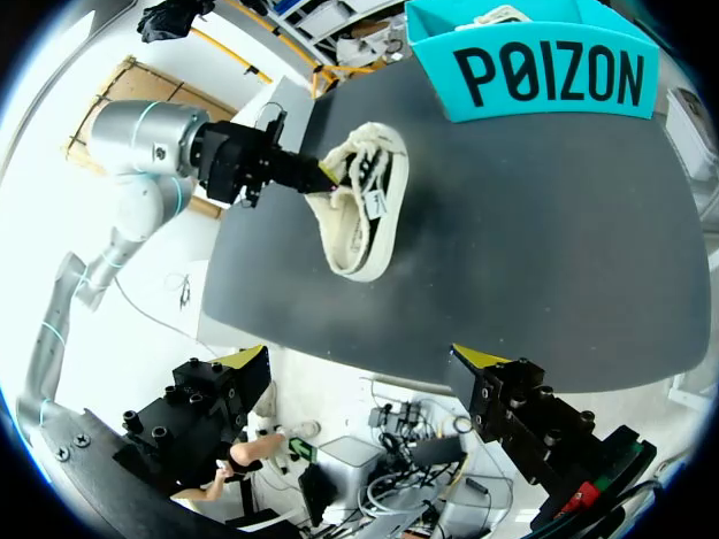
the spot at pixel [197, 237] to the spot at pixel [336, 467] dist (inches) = 59.8
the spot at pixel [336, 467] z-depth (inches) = 28.4
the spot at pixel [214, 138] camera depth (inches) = 7.8
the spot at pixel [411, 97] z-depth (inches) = 15.1
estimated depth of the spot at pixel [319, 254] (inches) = 16.0
